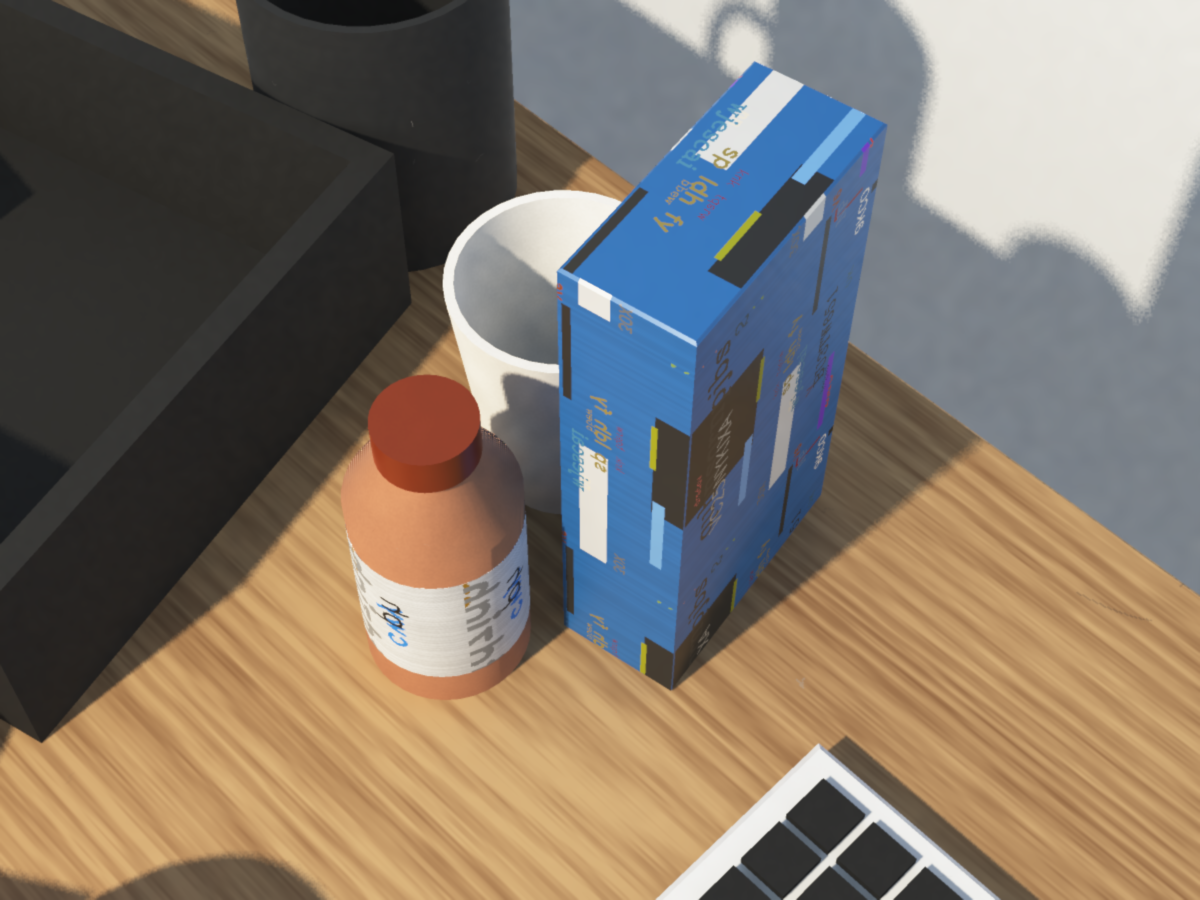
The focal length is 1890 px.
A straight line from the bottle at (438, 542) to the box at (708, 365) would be 101 mm long.
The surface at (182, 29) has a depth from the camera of 750 mm.
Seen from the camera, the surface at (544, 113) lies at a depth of 1210 mm.
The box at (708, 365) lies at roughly 455 mm from the camera.
